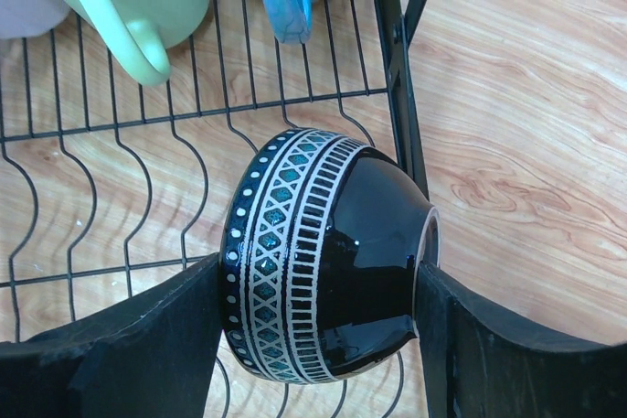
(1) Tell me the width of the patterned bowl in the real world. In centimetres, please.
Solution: 6.6
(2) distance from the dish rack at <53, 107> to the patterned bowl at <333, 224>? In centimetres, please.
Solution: 25.3
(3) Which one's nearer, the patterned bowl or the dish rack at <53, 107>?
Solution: patterned bowl
